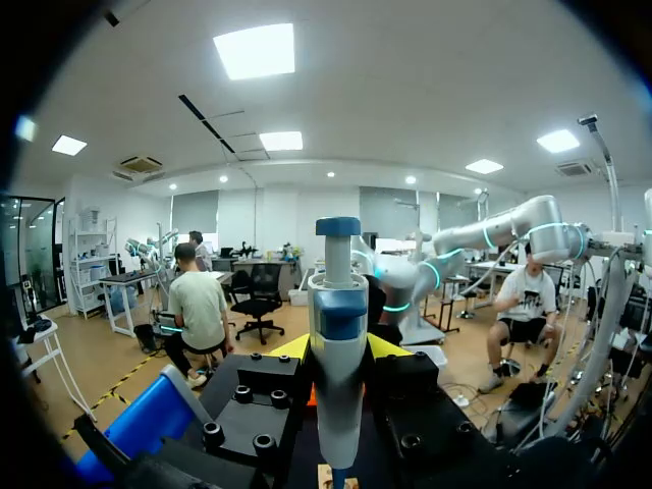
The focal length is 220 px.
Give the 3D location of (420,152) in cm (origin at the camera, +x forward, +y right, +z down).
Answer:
(319.7, 143.8, -175.0)

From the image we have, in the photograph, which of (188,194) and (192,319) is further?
(188,194)

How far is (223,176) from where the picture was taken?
3.91 metres

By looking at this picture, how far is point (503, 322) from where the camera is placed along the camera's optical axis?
129.3 cm

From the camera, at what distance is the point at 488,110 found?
60.99 inches

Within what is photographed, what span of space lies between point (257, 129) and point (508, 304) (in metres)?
3.32

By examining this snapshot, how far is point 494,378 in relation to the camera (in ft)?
3.91

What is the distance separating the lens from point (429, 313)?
3.19 meters

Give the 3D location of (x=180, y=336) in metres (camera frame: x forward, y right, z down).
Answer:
(1.305, -1.231, 0.651)

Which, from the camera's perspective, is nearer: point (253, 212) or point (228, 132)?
point (228, 132)

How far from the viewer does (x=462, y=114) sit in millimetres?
1815

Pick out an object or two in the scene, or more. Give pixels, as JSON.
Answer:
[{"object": "pipette", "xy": [337, 345]}]

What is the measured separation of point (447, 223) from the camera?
18.910 feet

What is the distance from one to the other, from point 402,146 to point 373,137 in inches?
22.81

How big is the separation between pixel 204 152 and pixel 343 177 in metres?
3.01

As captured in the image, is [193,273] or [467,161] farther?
[467,161]

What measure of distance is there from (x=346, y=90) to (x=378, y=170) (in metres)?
2.55

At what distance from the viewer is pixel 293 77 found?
143.8cm
